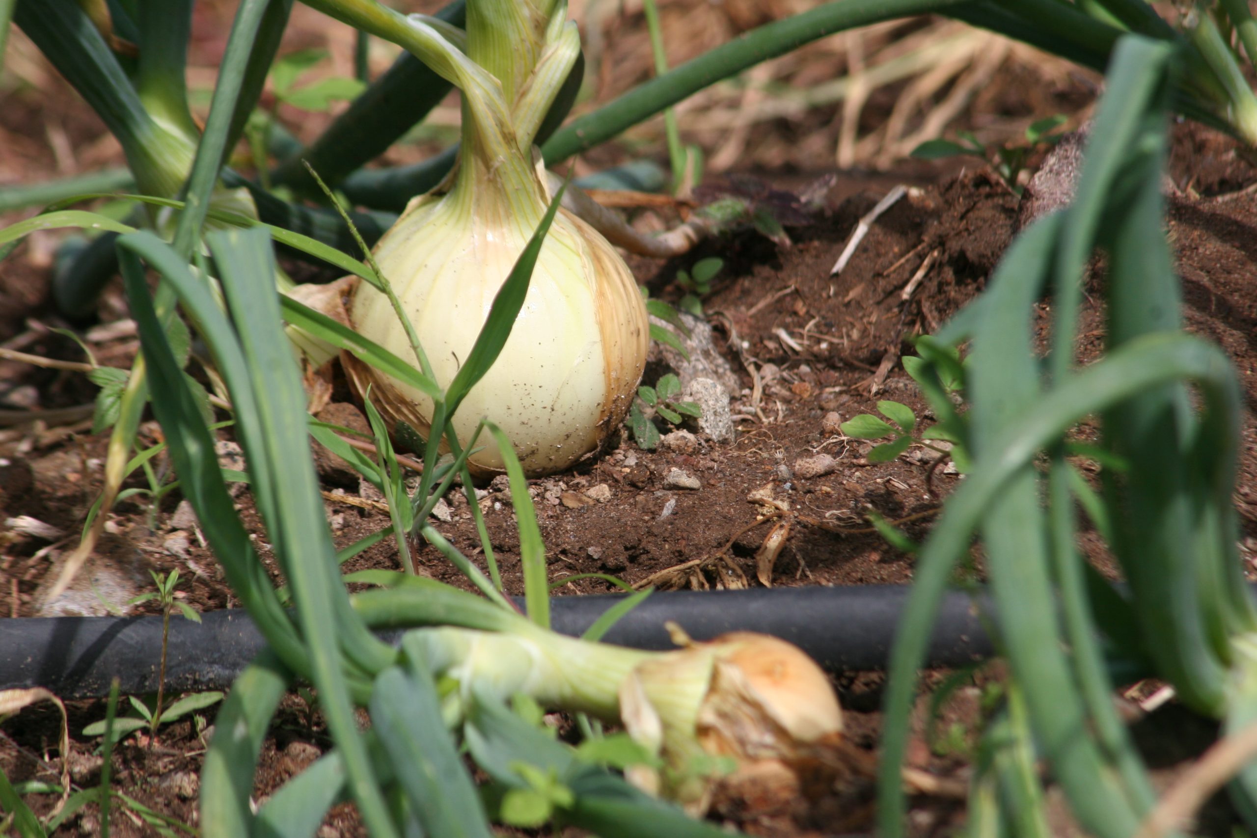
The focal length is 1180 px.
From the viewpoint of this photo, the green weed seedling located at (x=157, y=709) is 13 inches away.
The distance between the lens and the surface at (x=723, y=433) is 17 inches.
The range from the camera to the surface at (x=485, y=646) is 10 inches.
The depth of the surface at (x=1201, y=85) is 16 inches.
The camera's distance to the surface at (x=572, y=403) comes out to 15 inches.
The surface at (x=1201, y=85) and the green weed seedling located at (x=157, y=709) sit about 15 inches from each other.
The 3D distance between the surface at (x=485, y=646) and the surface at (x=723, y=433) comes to 8 inches.
